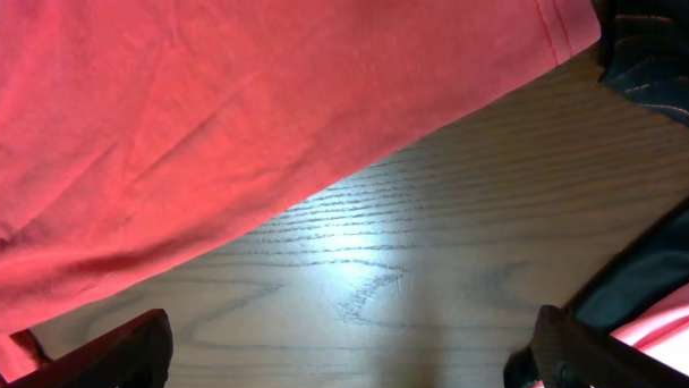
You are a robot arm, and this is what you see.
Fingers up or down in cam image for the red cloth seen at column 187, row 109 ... up
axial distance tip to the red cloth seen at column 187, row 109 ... 14.0 centimeters
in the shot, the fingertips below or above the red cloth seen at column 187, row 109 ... below
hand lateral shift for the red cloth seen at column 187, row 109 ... 9.3 centimeters to the left
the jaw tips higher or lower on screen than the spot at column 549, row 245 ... lower
